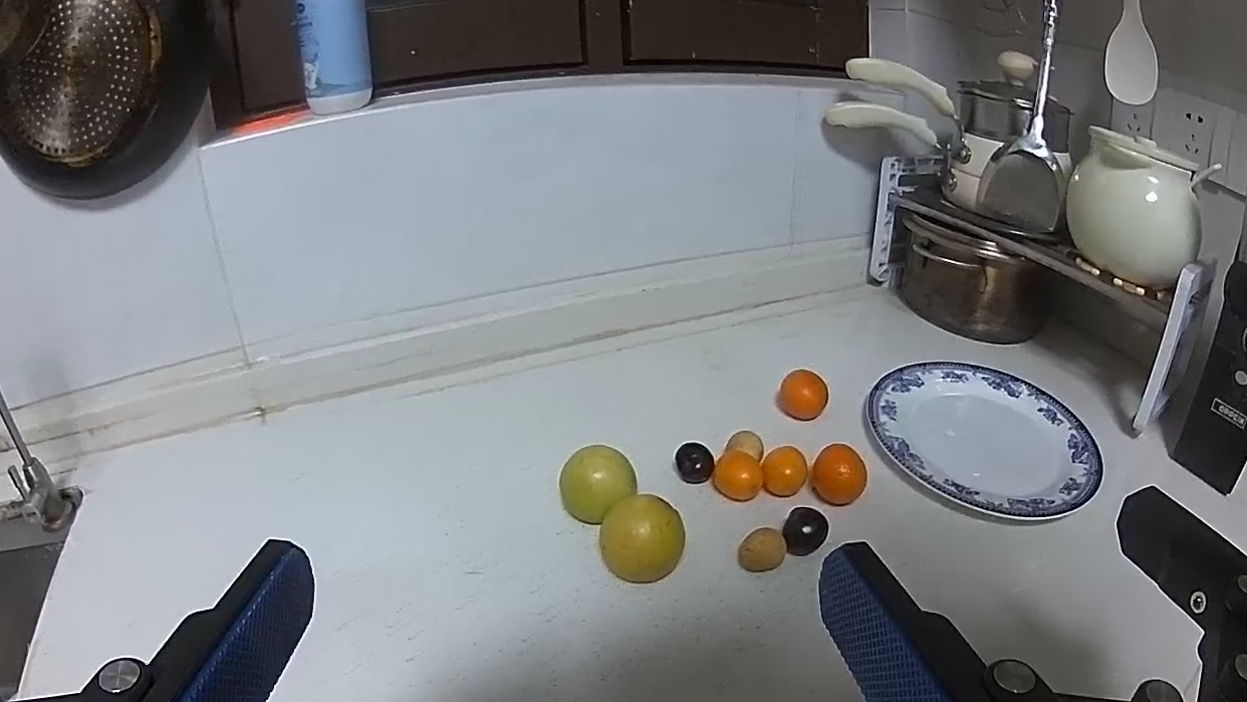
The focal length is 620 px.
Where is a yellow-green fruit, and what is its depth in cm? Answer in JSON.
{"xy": [643, 529], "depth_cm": 32.2}
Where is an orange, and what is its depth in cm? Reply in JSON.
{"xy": [837, 470], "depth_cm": 36.6}
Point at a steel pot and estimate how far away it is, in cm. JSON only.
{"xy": [966, 284], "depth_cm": 54.9}
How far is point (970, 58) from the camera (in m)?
0.594
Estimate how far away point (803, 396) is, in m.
0.454
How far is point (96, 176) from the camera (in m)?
0.365
